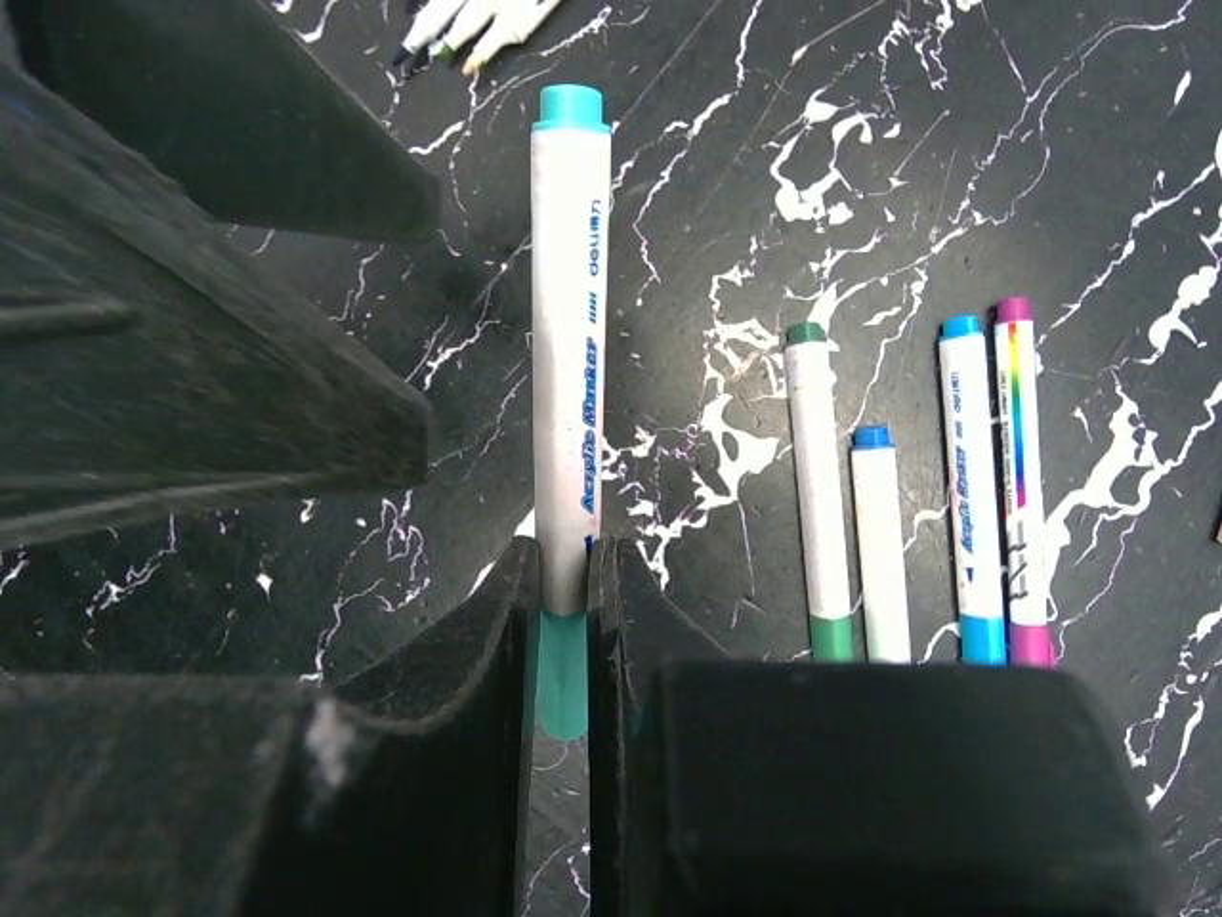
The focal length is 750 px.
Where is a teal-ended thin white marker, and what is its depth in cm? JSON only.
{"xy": [569, 138], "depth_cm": 11.6}
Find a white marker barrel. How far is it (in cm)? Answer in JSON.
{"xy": [808, 371], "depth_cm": 23.2}
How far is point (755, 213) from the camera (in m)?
0.24
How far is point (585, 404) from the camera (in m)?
0.13
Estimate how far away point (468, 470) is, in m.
0.26
